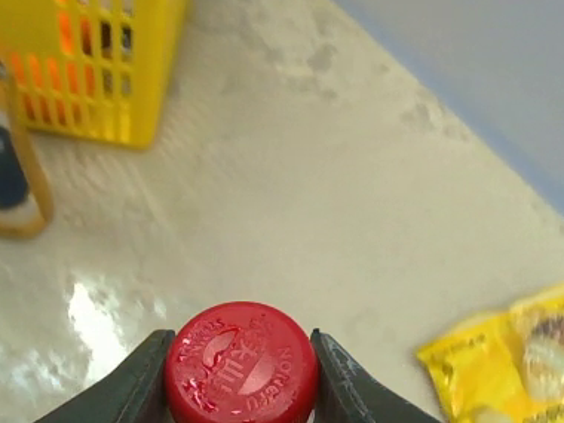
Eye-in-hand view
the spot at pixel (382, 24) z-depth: 0.706 m.
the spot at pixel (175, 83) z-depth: 0.613 m.
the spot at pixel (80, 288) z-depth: 0.469 m.
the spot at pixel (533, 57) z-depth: 0.578 m.
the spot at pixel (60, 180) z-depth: 0.524 m.
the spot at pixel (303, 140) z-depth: 0.602 m.
